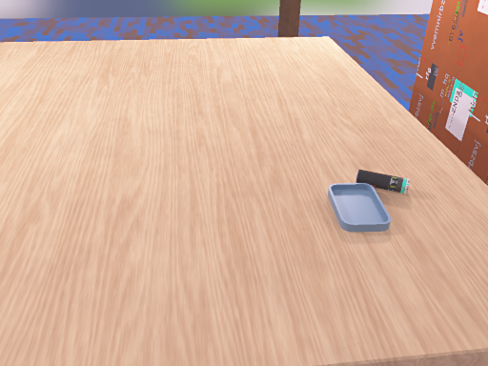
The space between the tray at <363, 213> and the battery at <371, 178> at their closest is 0.5 cm.
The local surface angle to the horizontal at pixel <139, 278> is 0 degrees.
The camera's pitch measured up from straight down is 58 degrees.
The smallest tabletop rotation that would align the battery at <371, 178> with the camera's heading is 69 degrees.
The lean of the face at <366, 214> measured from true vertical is 90 degrees.
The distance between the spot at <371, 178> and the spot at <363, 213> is 6.9 cm.
